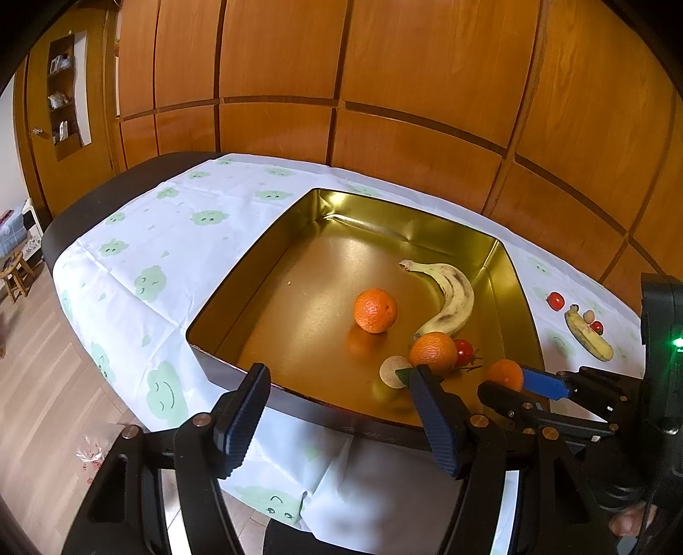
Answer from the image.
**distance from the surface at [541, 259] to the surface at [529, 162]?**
~20.4 centimeters

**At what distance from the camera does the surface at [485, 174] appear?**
~44.1 centimeters

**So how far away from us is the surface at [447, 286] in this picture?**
~27.1 centimeters

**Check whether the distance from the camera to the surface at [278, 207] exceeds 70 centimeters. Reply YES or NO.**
NO

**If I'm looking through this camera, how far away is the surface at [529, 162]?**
~37.5 centimeters

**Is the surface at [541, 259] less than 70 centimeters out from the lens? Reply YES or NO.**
YES

